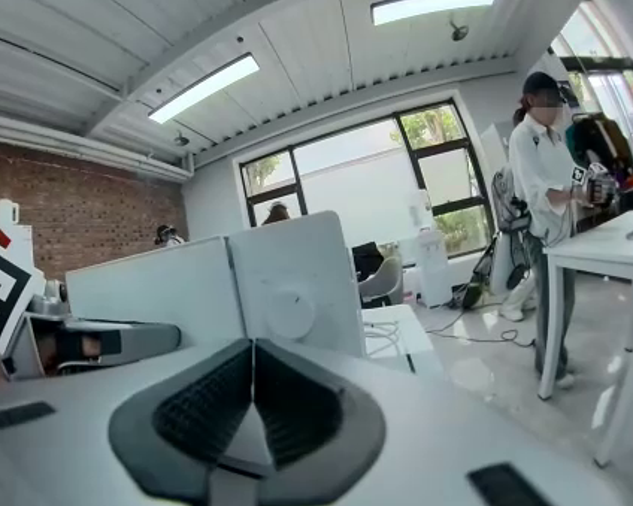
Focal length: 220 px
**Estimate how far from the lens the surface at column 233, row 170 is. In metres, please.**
3.119m.

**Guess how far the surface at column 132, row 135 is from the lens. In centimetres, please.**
197.0cm.

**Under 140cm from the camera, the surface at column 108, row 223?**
No.

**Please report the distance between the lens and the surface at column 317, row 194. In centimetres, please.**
317.6cm.

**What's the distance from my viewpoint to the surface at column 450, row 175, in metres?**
2.896m.

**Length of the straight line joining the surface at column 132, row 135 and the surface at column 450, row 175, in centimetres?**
422.4cm.

